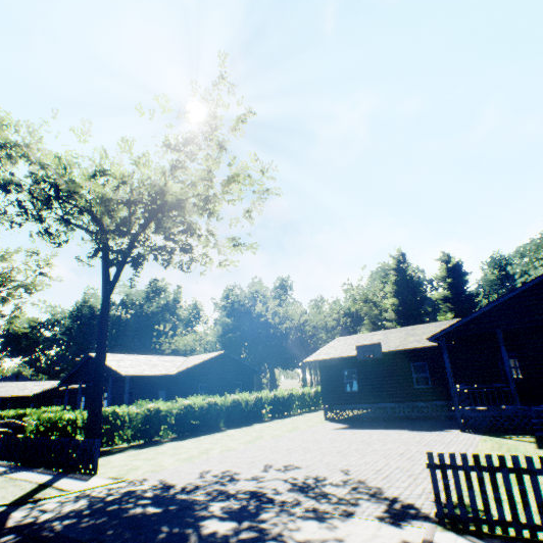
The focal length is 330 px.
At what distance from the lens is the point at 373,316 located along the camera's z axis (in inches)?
3027

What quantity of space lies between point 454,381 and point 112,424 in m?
20.6

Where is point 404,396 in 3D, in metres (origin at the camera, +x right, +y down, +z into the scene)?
(8.95, 8.44, 20.90)

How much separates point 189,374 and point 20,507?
21485mm

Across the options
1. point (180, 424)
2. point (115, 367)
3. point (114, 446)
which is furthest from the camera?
point (115, 367)

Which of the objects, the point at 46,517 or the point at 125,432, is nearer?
the point at 46,517

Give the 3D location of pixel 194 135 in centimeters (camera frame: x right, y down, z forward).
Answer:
(-450, -800, 2024)

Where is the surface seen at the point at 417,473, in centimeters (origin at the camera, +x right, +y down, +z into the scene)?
(427, 588, 891)

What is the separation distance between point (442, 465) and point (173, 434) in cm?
2137

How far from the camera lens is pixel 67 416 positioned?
17277 mm

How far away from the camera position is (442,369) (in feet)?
65.4

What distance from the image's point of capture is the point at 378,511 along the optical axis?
6514 mm

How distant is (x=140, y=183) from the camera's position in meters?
21.4

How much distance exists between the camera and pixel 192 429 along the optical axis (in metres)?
22.7

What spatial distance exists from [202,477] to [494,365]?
56.9 feet

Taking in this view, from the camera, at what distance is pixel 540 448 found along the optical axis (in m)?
10.3

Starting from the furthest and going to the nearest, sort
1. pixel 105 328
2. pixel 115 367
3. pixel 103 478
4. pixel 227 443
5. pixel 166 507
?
pixel 115 367, pixel 105 328, pixel 227 443, pixel 103 478, pixel 166 507

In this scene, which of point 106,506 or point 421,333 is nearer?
point 106,506

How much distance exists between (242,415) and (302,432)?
358 inches

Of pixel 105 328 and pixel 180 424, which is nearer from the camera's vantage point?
pixel 105 328

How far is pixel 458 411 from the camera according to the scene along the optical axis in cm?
1478

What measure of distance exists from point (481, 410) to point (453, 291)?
45575 mm

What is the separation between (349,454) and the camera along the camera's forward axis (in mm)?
12007
